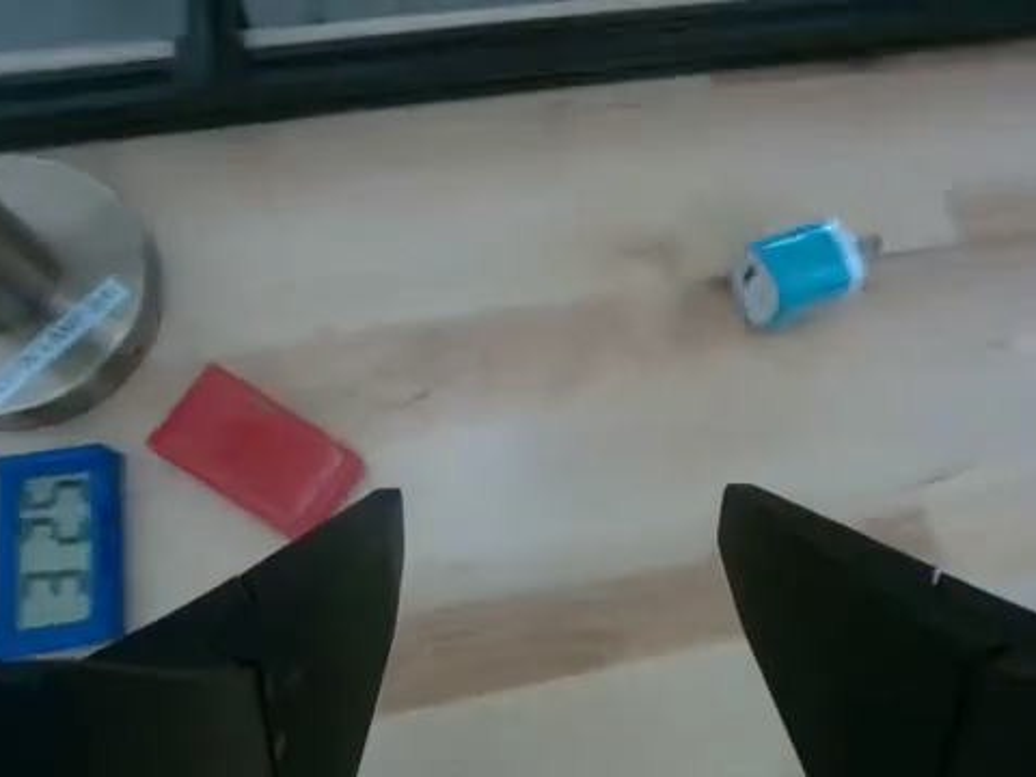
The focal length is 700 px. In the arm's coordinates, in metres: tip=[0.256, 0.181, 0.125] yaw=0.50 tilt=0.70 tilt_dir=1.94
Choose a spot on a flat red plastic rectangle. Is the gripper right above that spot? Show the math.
Flat red plastic rectangle: at (255, 450)
Where the gripper would land: (496, 588)
Error right in the image ≈ -0.083 m
Error up in the image ≈ 0.043 m
Image right, in the arm's axes = (cos(yaw), sin(yaw)) = (cos(0.50), sin(0.50)) = (0.878, 0.479)
Image up, in the arm's axes = (-sin(yaw), cos(yaw)) = (-0.479, 0.878)
Move = error right × image right + error up × image up = -0.083 × (0.878, 0.479) + 0.043 × (-0.479, 0.878) = (-0.093, -0.002) m
New position = tip + move = (0.256, 0.181) + (-0.093, -0.002) = (0.163, 0.179) m
Distance to move = √((-0.093)² + (-0.002)²) = 0.093 m
Lined up (within 0.02 m)? 0.093 ≥ 0.02, so no
